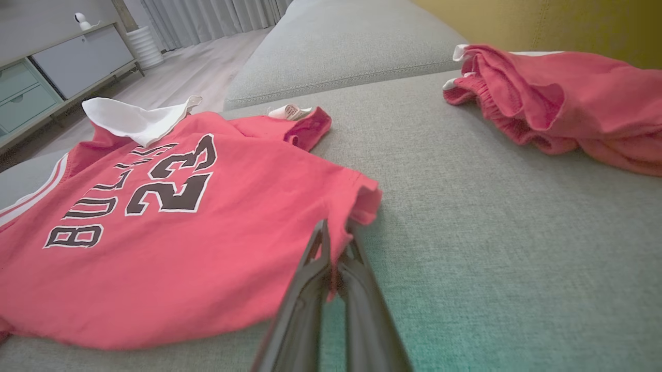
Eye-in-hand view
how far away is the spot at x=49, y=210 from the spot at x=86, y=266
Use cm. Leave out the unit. 12.0
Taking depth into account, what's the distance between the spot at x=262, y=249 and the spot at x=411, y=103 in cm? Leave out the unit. 22.0
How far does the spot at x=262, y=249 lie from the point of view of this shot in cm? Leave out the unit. 15.2
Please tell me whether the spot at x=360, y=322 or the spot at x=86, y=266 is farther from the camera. spot at x=86, y=266
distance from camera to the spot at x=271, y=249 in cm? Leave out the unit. 14.9
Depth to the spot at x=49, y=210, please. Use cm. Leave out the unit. 23.3
